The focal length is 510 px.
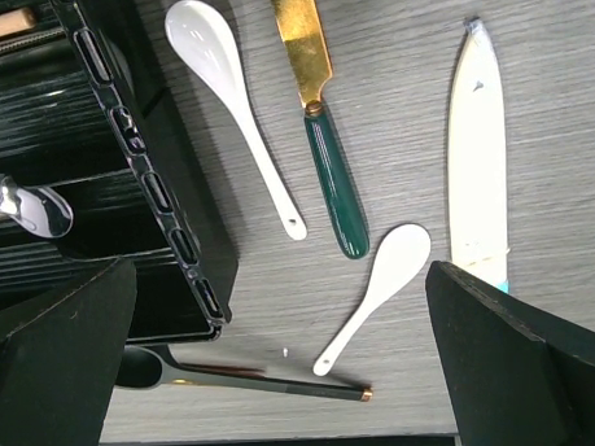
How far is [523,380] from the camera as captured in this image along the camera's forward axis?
3.58 inches

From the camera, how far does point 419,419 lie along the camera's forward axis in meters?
0.35

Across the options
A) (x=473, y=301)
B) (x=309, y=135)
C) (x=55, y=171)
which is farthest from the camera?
(x=55, y=171)

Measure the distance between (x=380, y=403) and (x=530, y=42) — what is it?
24.4cm

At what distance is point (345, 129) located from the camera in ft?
0.74

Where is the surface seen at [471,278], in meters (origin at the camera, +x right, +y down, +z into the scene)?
(0.043, 0.014, 0.127)

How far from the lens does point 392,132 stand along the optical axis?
0.22 metres

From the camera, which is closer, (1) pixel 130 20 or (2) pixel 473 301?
(2) pixel 473 301

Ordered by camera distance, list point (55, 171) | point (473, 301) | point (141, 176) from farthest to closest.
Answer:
point (55, 171), point (141, 176), point (473, 301)

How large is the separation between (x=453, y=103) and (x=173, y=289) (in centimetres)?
15.3

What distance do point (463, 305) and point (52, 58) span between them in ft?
0.62

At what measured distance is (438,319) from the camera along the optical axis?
14.0cm

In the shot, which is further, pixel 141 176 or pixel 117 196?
pixel 117 196

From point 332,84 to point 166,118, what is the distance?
0.237ft

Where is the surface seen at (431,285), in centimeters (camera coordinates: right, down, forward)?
(3.9, 1.8, 15.0)

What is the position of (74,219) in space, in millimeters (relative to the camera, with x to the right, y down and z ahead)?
(-109, -2, 246)

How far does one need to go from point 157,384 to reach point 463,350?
23.9 cm

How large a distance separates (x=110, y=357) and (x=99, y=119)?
5.08 inches

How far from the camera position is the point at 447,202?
244mm

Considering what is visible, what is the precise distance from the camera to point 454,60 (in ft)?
0.67

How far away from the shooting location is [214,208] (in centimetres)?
25.4

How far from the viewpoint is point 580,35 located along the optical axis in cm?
19.2

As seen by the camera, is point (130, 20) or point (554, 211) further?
point (554, 211)
